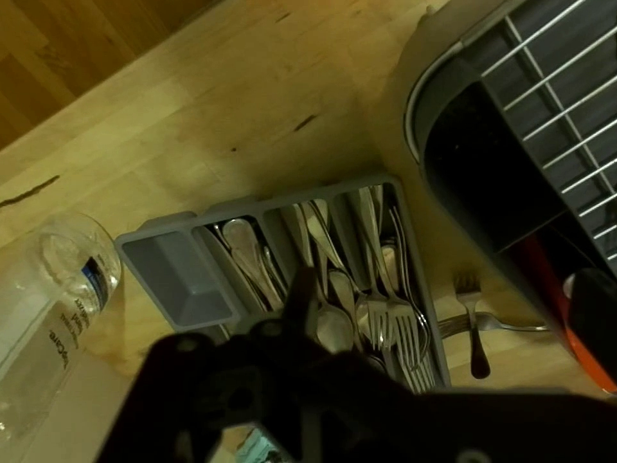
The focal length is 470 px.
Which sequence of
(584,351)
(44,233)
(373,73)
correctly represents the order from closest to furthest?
(584,351) → (373,73) → (44,233)

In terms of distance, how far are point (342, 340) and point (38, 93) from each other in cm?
128.7

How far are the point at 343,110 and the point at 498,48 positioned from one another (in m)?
0.13

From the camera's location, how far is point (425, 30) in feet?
0.95

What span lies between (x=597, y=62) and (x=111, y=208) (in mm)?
417

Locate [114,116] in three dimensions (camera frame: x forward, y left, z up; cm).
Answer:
(40.0, 15.6, 9.4)

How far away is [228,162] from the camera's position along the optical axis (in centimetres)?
41.7

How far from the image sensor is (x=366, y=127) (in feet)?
1.27

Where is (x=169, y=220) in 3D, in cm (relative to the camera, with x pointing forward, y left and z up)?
(42.7, 12.0, 1.0)

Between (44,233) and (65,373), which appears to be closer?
(65,373)

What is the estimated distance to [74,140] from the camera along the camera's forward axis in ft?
1.37

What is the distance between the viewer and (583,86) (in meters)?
0.31

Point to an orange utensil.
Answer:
[590, 363]

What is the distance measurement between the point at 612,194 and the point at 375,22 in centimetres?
22.7

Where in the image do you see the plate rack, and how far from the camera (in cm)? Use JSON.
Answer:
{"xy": [593, 71], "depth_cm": 30.7}

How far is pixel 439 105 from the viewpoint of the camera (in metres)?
0.22

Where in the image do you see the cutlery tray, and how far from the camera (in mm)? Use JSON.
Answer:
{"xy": [191, 273], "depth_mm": 496}

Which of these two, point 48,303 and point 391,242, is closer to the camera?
point 48,303

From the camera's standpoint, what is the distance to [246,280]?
1.475 feet

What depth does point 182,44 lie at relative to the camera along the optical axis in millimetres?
361
